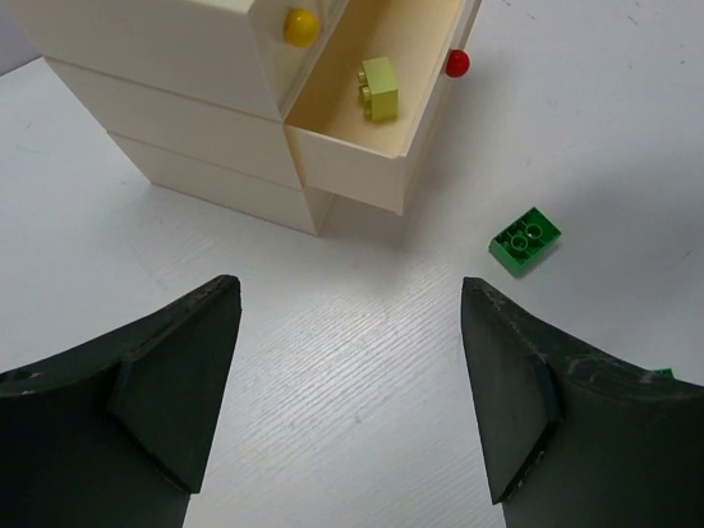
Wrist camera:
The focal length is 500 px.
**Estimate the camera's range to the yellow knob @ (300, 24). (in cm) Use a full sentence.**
In camera coordinates, the yellow knob @ (300, 24) has a depth of 26 cm.

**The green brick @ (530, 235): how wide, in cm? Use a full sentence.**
From the image, the width of the green brick @ (530, 235) is estimated at 3 cm.

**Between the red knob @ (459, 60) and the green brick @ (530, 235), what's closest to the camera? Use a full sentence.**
Between the red knob @ (459, 60) and the green brick @ (530, 235), the one closer to the camera is the red knob.

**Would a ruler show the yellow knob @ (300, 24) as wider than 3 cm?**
Nope.

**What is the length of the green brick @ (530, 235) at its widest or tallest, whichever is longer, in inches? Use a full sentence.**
End to end, the green brick @ (530, 235) spans about 2 in.

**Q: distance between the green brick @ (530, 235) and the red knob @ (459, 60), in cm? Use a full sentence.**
Between the green brick @ (530, 235) and the red knob @ (459, 60), the distance is 15 cm.

